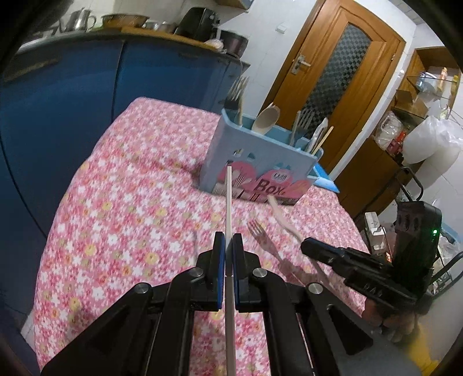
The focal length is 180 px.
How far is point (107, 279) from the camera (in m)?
0.121
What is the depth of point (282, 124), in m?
1.371
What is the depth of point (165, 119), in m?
0.371
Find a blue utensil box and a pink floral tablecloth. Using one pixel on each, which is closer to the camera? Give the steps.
Blue utensil box: pixel (260, 162), depth ≈ 23.0 cm
Pink floral tablecloth: pixel (130, 203), depth ≈ 19.1 cm
Depths: 19.1 < 23.0
Answer: pink floral tablecloth
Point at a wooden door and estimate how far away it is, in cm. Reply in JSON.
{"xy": [332, 72], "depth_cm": 99.5}
